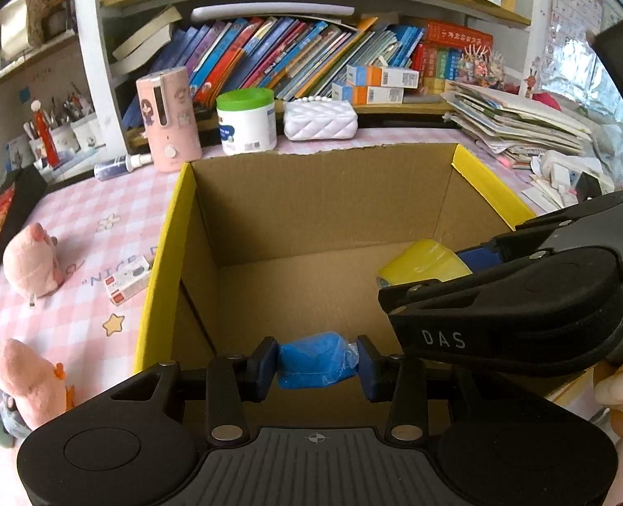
Operator: Depth estimate for point (x=118, y=445), please. (Unit: cm)
Robot: ~4.7 centimetres
Operator: How far into the scene is point (x=134, y=233), counting from the camera? (Unit: cm)
Robot: ~35.4 centimetres
Operator: Please report the distance between the lens and point (x=368, y=322). (Unit: cm)
Robot: ~25.9 centimetres
Operator: What distance is there between point (x=118, y=445) and point (x=344, y=208)? (Unit: cm)
Robot: ~26.1 centimetres
Operator: How much distance separates the camera from point (x=344, y=208)? (Unit: cm)
Robot: ~28.3 centimetres
Operator: Who's closer to the camera, point (x=517, y=128) or point (x=307, y=288)?
Robot: Point (x=307, y=288)
